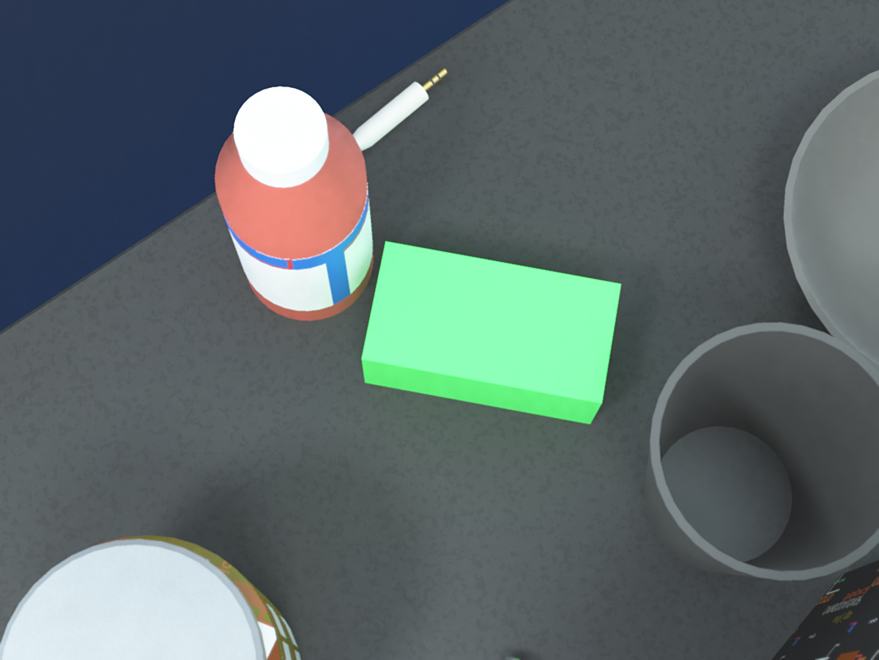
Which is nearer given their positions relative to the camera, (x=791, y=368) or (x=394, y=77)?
(x=791, y=368)

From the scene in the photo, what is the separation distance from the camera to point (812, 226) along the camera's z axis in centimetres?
60.6

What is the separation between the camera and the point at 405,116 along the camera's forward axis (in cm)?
62.9

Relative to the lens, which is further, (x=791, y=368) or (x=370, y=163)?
(x=370, y=163)

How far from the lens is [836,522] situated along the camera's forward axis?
53.5cm

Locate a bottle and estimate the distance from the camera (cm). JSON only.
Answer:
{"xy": [297, 204], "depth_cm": 50.5}

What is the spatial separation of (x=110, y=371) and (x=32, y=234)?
0.36 m

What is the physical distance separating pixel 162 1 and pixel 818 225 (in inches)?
14.96

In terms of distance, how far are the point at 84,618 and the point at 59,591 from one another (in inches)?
0.45

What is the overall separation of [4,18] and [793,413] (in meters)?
0.42

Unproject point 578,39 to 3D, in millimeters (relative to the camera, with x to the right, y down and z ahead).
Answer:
(60, -125, 646)

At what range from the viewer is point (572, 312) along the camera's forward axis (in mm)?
573

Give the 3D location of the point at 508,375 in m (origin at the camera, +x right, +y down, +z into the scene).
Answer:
(0.026, 0.017, 0.566)

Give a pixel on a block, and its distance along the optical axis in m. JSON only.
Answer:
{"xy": [490, 333], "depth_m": 0.570}

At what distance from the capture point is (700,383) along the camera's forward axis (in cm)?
53.9

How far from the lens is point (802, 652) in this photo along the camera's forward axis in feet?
1.74

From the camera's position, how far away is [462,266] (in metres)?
0.58

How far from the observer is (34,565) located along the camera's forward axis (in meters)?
0.58

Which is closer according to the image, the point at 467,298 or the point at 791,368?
the point at 791,368
